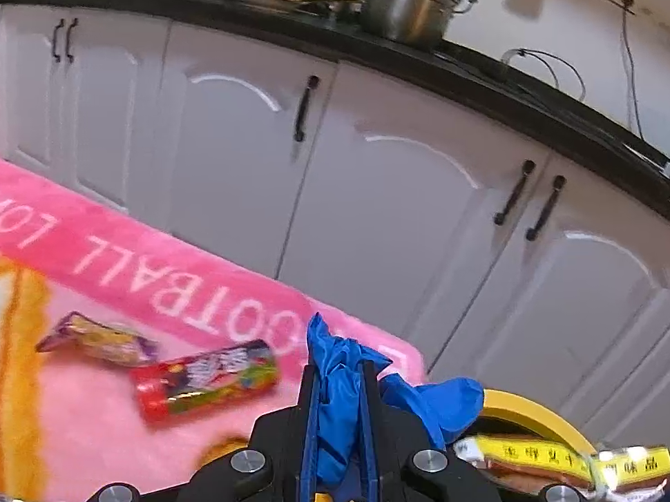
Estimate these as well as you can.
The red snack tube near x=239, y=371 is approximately 3.1 centimeters in width.
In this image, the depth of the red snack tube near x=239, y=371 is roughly 24.6 centimeters.
